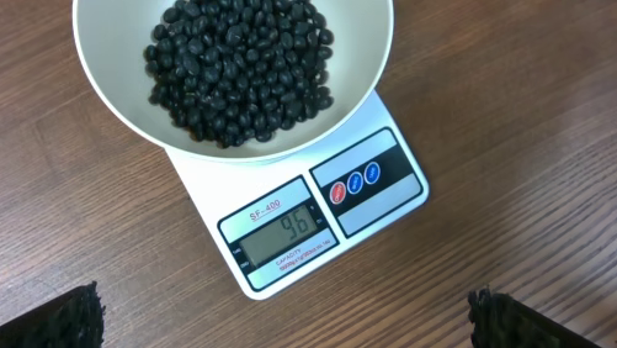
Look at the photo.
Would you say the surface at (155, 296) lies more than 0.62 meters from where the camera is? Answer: no
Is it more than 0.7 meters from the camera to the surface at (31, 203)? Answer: no
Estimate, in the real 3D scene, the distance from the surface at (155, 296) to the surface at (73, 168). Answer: roughly 0.111 meters
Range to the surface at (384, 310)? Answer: roughly 0.295 meters
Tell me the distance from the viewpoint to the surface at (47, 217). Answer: roughly 0.279 meters
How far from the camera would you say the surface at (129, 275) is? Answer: roughly 0.280 meters
